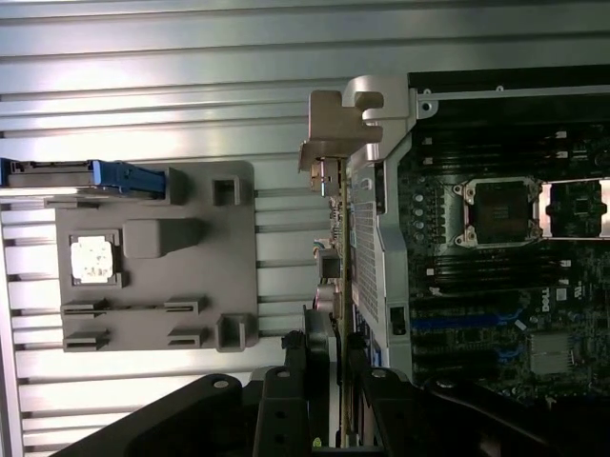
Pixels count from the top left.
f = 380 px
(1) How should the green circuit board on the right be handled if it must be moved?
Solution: By its edges, with antistatic protection.
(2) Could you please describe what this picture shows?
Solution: The picture shows a black gripper holding an upright circuit card with a metal bracket, between a grey holder carrying components on the left and an open computer chassis with an exposed motherboard on the right.
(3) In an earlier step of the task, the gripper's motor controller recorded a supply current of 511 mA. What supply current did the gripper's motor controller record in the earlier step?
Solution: The motor controller recorded a supply current of 511 mA.
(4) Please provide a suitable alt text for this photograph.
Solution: A robotic gripper holds a circuit card beside an open computer chassis on a ribbed metal surface.
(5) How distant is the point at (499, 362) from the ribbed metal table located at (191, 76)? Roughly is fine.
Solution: That's roughly 18 in.
